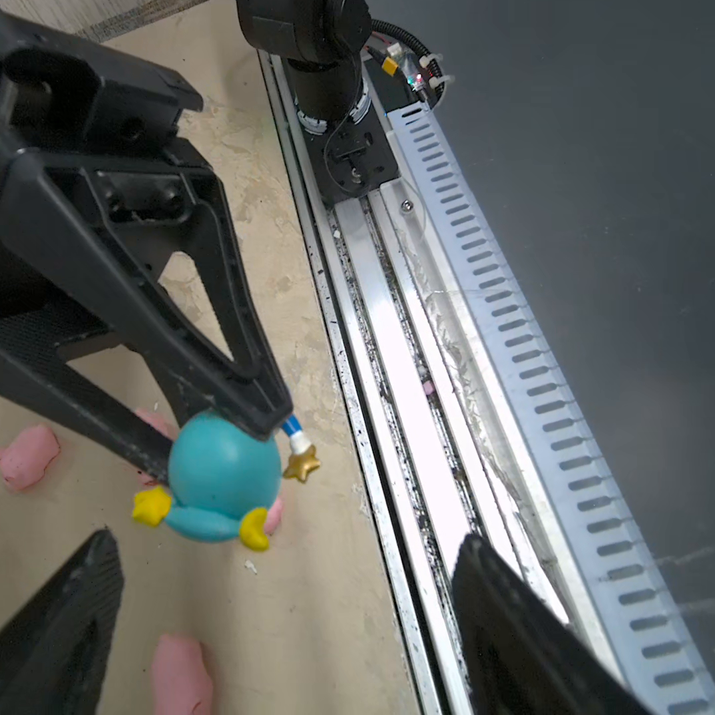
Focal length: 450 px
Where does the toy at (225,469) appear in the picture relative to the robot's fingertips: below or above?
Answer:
above
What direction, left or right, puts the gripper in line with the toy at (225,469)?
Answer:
left
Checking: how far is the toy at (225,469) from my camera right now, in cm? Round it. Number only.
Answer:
10
